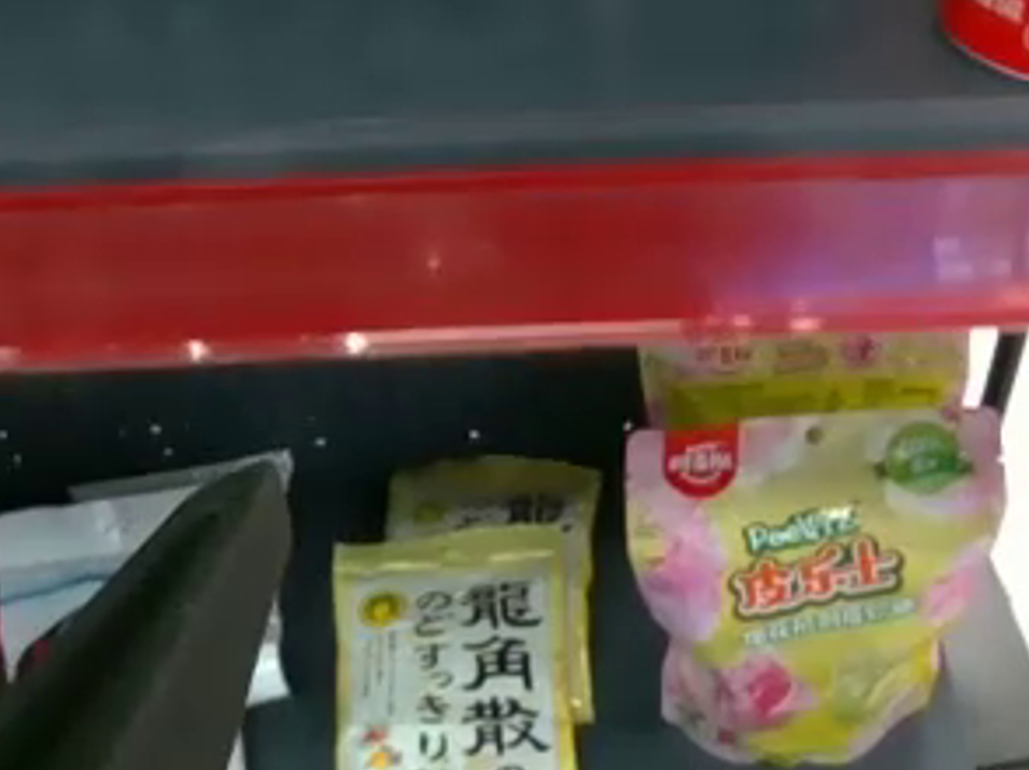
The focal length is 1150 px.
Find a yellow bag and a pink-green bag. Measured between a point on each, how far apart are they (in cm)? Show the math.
Yellow bag: at (463, 701), depth ≈ 61.1 cm
Pink-green bag: at (820, 579), depth ≈ 53.0 cm
Offset across the image ≈ 18.9 cm
Depth offset = 61.1 − 53.0 = 8.1 cm
Straight-line distance = √(offset across the image² + depth offset²) = √(18.9² + 8.1²) = 20.6 cm
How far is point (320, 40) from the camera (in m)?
0.280
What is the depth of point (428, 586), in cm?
65.6
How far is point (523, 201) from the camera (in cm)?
25.2
